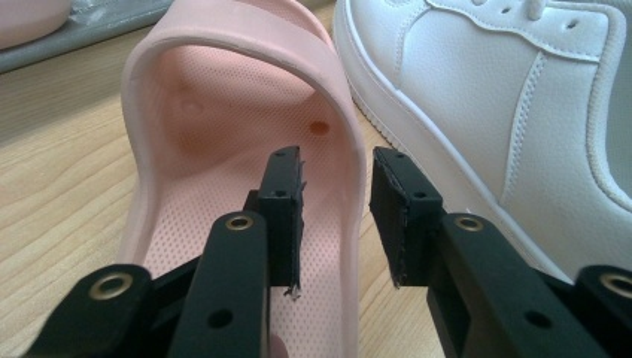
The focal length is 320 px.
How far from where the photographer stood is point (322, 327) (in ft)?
0.43

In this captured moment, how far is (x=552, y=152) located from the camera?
0.408 feet

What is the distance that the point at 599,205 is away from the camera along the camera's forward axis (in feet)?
0.38

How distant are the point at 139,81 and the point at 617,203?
0.531ft

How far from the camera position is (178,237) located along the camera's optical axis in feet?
0.42

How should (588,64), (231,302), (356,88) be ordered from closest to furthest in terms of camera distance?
1. (231,302)
2. (588,64)
3. (356,88)

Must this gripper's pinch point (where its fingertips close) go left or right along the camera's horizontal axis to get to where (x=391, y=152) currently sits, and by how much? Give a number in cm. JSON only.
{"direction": "right", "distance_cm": 2.1}

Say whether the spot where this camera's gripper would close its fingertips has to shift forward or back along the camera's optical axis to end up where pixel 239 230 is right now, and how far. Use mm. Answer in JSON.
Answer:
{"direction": "back", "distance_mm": 35}

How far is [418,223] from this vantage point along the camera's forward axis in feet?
0.27

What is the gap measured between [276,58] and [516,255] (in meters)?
0.07

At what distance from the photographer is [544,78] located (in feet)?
0.42

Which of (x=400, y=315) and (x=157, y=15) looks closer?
(x=400, y=315)

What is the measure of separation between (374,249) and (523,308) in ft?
0.36

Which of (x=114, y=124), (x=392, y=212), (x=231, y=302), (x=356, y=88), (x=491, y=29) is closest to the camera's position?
(x=231, y=302)

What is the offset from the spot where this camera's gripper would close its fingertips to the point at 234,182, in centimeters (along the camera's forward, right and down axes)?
(5.0, -4.4, 0.6)

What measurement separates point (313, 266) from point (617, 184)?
0.12 meters

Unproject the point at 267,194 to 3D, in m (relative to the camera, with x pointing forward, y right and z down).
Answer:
(0.081, -0.012, 0.004)

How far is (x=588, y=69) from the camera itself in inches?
4.61

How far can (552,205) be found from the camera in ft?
0.41

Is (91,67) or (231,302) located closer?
(231,302)

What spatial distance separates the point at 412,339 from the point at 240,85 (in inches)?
5.81

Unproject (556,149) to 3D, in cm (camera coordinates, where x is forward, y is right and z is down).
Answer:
(12.3, 9.2, -1.1)

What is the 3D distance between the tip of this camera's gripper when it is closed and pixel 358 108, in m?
0.12

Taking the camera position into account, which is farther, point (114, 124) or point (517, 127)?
point (114, 124)

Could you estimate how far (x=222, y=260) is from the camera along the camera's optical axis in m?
0.06

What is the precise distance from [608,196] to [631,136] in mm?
23

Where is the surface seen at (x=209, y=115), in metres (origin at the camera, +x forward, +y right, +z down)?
(0.164, -0.054, -0.032)
